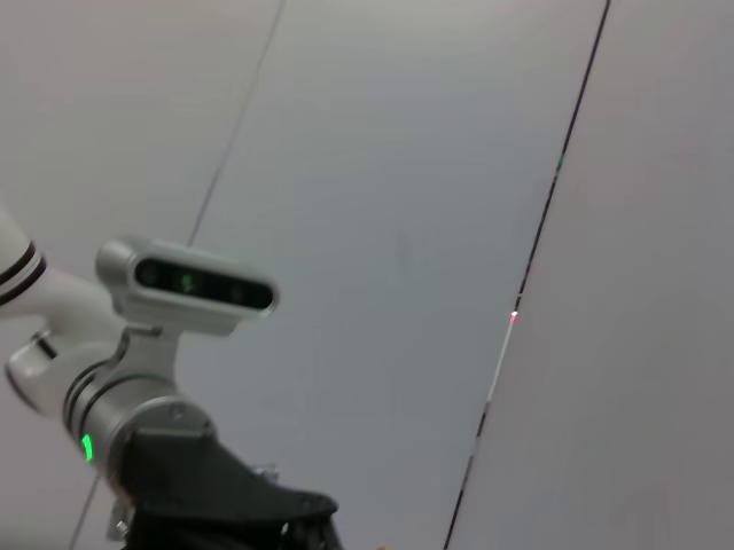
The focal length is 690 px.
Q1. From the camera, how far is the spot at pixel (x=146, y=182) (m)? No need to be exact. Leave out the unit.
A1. 0.75

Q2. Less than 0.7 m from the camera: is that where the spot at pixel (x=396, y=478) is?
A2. no

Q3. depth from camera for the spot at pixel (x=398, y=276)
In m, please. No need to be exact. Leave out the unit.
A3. 0.86

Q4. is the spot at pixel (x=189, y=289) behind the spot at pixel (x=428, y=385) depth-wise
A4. no

